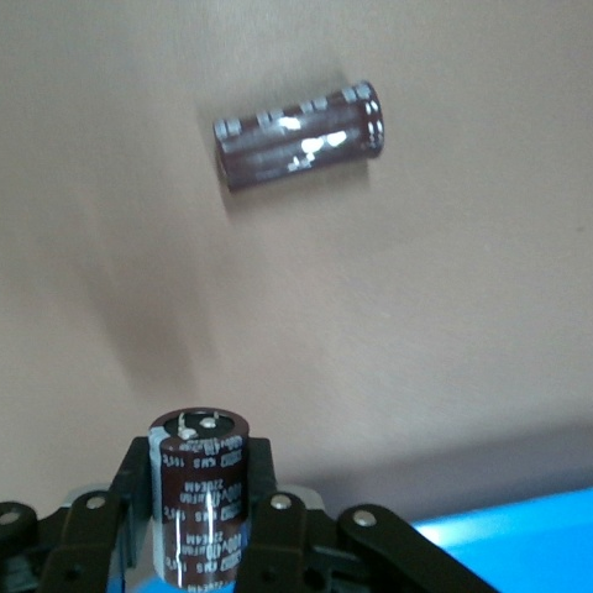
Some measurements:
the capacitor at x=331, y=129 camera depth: 17.5 cm
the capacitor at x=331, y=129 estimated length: 6.2 cm
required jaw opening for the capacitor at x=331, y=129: 2.3 cm
